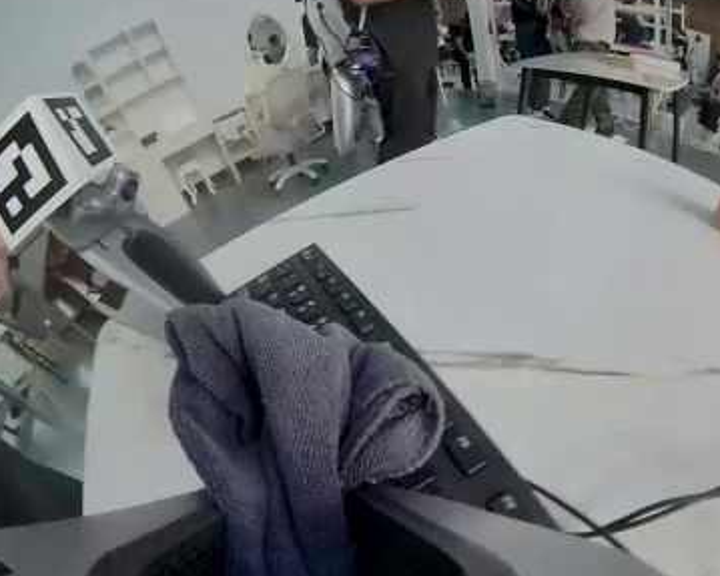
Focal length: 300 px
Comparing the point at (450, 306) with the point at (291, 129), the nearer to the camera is the point at (450, 306).
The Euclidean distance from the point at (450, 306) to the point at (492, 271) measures 1.8 inches.
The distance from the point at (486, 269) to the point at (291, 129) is 96.3 inches.
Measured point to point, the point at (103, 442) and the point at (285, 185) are 98.5 inches apart.
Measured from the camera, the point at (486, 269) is 8.5 inches away.
